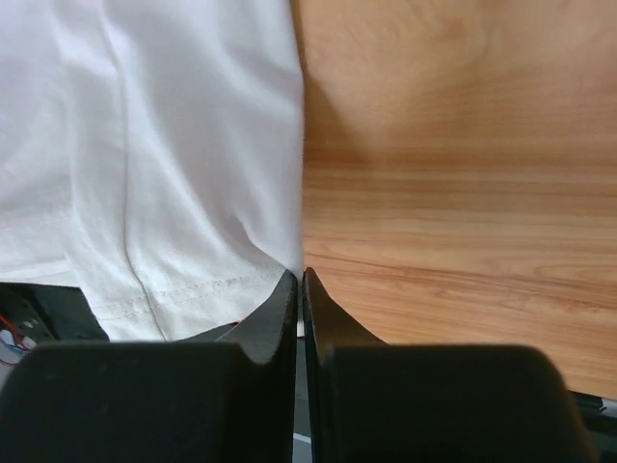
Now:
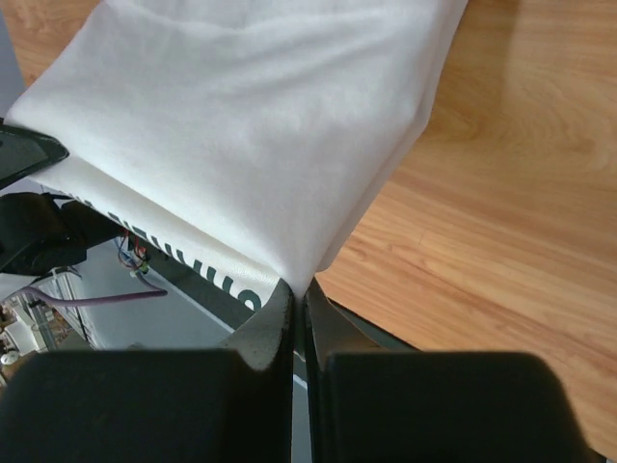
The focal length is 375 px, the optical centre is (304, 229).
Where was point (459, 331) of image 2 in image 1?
[397, 313]
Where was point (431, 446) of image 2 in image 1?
on the gripper
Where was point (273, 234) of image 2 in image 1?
moved
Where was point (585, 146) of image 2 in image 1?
[453, 28]
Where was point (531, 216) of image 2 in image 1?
[423, 146]
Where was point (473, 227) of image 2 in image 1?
[363, 184]
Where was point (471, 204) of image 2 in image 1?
[350, 157]
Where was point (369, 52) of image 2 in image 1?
out of view
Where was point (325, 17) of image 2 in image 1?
out of view
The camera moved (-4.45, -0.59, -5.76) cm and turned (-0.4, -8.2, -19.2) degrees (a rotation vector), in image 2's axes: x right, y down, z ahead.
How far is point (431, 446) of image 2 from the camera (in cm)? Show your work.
In image 1: it moves with the camera, so can't triangulate
Depth ≈ 2.9 cm
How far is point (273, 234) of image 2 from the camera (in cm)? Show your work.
In image 1: it moved, so can't triangulate
Depth ≈ 14.4 cm
